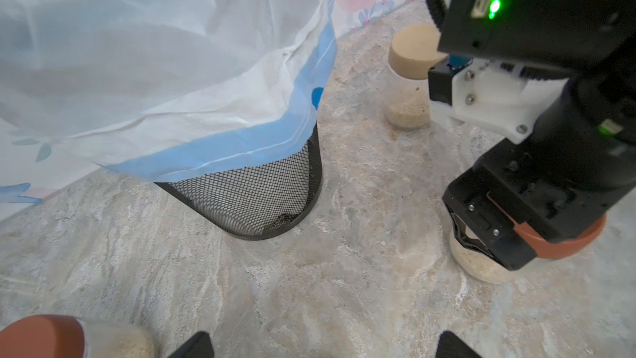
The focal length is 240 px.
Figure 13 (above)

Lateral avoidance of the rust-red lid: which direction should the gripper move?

Right.

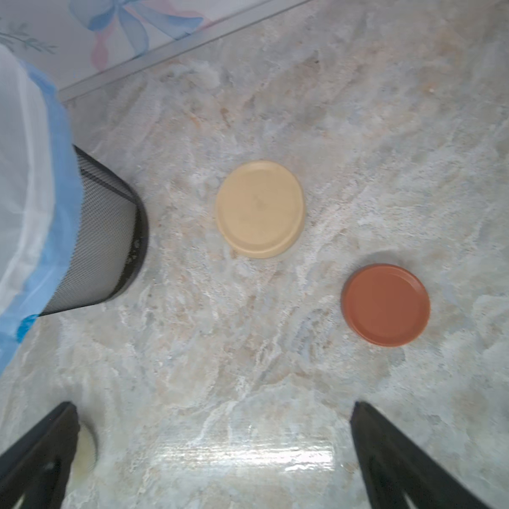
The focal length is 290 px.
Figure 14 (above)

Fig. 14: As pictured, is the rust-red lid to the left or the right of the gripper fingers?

Right.

